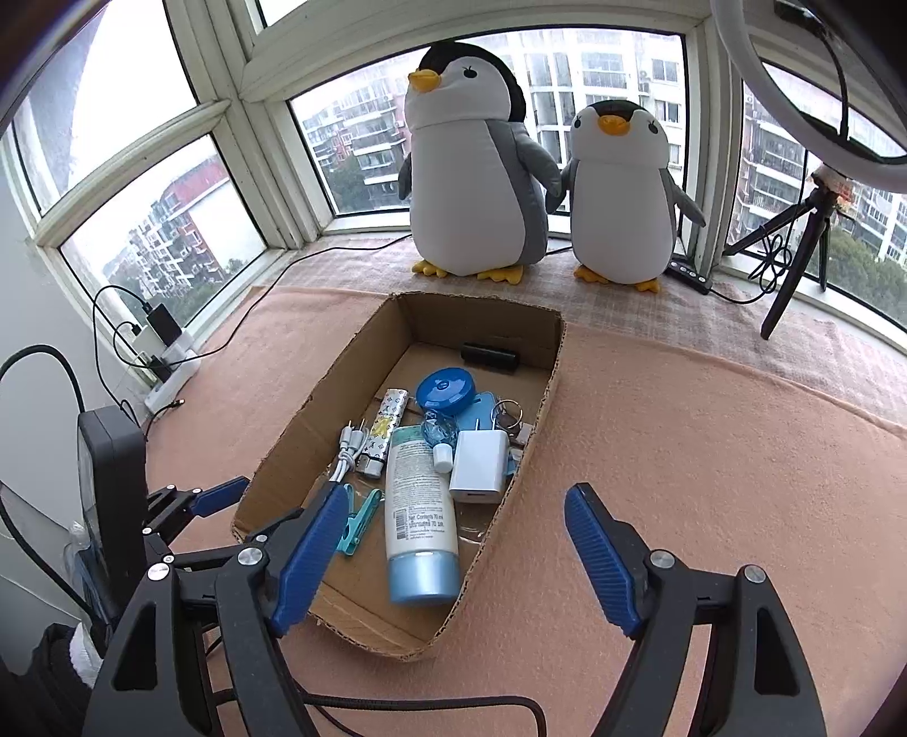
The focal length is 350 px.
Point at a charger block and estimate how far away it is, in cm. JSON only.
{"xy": [479, 468], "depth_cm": 22.7}
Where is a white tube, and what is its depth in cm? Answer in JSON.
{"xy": [420, 511], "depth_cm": 21.6}
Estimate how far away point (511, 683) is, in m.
0.165
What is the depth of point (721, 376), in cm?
26.4
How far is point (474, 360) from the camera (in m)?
0.322
